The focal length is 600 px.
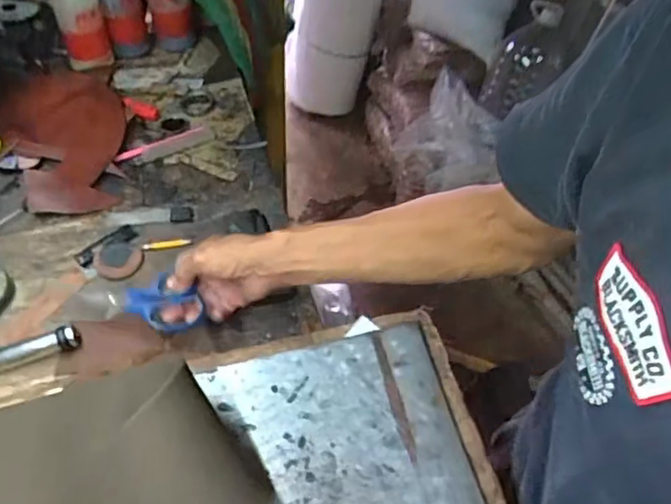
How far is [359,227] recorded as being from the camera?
56.9 cm

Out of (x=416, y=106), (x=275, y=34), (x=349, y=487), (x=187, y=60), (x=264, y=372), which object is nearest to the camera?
(x=349, y=487)

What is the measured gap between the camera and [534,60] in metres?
1.665

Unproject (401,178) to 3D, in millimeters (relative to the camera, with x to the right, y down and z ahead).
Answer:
(205, -229, 1879)

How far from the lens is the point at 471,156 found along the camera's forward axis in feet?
5.781

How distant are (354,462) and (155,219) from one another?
0.422 meters

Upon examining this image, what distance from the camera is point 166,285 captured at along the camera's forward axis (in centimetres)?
64.2

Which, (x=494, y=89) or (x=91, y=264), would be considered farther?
(x=494, y=89)

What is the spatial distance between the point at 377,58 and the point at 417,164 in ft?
1.766

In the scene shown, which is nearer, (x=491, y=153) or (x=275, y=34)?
(x=275, y=34)

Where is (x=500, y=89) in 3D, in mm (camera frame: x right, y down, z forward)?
(460, -454, 1704)

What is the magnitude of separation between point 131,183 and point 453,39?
1.361 metres

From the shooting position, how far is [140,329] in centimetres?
66.7

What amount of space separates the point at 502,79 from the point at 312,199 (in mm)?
718

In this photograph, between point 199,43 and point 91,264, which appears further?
point 199,43

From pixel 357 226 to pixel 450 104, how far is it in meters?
1.350

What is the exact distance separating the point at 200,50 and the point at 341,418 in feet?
2.442

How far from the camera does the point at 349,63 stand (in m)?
2.192

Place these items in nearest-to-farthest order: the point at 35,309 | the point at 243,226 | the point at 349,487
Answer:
the point at 349,487 < the point at 35,309 < the point at 243,226

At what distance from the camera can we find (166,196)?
837 mm

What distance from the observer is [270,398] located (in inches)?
23.62

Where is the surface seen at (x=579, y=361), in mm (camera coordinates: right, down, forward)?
(152, 69, 380)

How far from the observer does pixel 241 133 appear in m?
0.934
